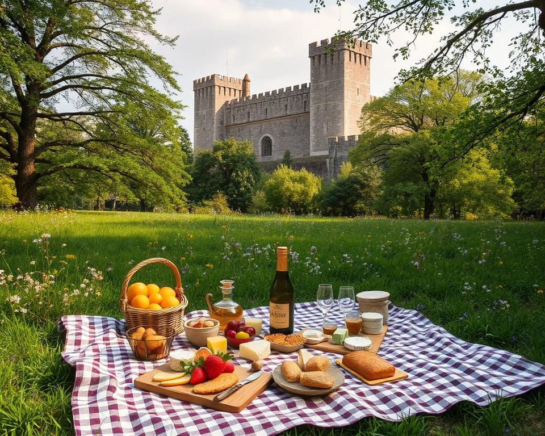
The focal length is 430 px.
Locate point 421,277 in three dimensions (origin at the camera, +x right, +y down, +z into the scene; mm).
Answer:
(1669, 671, 4820)

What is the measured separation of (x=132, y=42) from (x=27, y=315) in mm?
14266

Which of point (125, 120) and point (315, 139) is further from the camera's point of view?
point (315, 139)

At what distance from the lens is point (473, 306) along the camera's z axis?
380cm

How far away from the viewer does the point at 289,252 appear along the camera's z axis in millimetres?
6039

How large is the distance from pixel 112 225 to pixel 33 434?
27.4ft

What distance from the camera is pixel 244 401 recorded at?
81.8 inches

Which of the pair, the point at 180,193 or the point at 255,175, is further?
the point at 255,175

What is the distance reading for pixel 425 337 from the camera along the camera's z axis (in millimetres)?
3107

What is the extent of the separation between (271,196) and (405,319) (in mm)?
24895

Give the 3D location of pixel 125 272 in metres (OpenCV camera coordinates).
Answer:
(-1.66, 0.62, 4.85)

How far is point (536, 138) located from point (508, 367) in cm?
1054

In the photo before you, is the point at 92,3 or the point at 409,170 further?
the point at 409,170

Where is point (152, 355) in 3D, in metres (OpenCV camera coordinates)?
(-0.73, 0.83, 2.60)

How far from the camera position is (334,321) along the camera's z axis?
140 inches

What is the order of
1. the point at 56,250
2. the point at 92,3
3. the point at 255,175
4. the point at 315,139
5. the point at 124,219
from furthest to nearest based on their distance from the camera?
the point at 315,139
the point at 255,175
the point at 92,3
the point at 124,219
the point at 56,250

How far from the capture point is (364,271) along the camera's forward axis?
5.23m

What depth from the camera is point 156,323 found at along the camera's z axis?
8.81 ft

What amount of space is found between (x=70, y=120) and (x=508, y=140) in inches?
547

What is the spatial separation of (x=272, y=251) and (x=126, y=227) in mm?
4395

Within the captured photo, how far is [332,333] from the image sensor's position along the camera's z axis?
2.94m

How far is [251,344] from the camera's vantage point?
2.61 m

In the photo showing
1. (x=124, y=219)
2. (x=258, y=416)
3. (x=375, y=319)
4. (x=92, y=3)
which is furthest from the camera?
(x=92, y=3)
